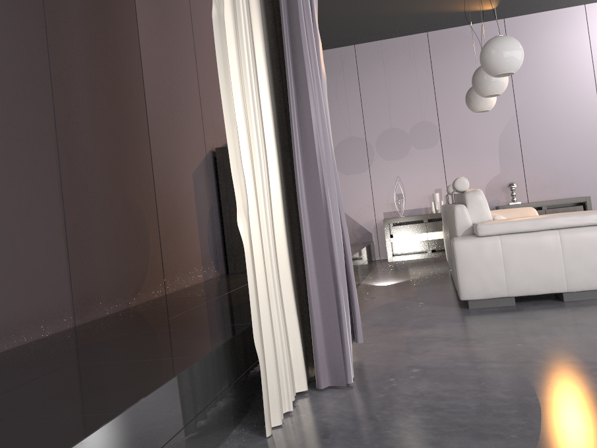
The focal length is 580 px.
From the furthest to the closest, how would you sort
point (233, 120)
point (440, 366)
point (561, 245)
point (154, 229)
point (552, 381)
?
1. point (154, 229)
2. point (561, 245)
3. point (440, 366)
4. point (552, 381)
5. point (233, 120)

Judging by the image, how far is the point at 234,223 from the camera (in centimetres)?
494

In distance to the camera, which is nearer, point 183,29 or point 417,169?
point 183,29

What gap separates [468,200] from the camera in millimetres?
3931

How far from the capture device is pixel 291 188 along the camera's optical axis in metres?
2.55

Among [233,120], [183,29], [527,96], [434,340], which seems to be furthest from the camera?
[527,96]

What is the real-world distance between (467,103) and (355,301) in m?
3.69

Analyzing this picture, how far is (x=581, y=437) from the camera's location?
1658mm

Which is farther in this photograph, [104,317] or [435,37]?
[435,37]

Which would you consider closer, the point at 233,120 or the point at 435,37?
the point at 233,120

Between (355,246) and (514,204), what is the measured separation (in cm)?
236

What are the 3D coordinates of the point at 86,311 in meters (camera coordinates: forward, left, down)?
(3.00, 1.08, 0.44)

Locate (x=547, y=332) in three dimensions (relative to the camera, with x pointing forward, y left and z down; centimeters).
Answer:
(289, -122, 53)

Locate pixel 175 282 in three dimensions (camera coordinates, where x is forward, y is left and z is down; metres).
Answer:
(4.03, 0.84, 0.40)

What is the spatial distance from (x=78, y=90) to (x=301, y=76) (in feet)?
4.71

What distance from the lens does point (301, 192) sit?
2.35 metres

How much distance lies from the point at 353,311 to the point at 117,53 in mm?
2135

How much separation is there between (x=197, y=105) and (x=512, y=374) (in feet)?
11.0

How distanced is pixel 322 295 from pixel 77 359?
93 centimetres

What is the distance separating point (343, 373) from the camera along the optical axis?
2359mm

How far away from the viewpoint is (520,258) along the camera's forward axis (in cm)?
361

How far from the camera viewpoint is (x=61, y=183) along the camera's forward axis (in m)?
2.90

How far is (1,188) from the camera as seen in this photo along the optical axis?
2.49 m
